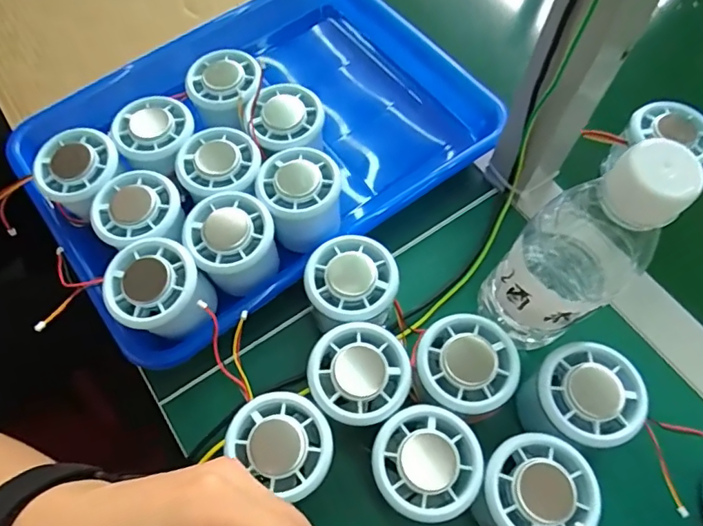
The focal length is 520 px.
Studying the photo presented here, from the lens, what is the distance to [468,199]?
0.406 m

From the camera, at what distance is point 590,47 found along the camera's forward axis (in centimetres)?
27.2

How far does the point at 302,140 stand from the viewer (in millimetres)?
364

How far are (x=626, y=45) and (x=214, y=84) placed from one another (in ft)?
0.888

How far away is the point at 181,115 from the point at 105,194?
0.081m

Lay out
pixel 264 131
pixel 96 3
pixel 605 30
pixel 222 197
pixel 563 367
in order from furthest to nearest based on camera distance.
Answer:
pixel 96 3, pixel 264 131, pixel 222 197, pixel 563 367, pixel 605 30

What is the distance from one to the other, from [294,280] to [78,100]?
0.248m

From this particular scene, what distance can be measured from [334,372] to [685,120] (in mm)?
311

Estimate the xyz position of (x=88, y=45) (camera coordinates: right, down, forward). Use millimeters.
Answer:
(-312, -258, 613)

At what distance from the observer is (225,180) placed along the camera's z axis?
34.8cm

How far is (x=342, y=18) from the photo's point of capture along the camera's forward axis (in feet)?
1.640

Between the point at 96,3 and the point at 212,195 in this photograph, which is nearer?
the point at 212,195

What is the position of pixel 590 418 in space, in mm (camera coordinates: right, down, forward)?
(130, 85, 282)

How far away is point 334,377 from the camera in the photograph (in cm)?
28.6

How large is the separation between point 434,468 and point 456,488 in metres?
0.014

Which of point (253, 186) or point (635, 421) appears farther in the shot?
point (253, 186)

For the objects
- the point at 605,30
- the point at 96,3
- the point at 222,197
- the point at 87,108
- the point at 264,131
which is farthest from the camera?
the point at 96,3

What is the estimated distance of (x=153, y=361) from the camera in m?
0.325

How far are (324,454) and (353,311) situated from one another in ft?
0.273

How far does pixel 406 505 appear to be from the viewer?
0.861 feet

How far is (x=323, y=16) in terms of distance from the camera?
49.9cm

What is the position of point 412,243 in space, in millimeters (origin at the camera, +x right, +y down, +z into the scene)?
(46, -15, 395)

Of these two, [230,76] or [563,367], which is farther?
[230,76]
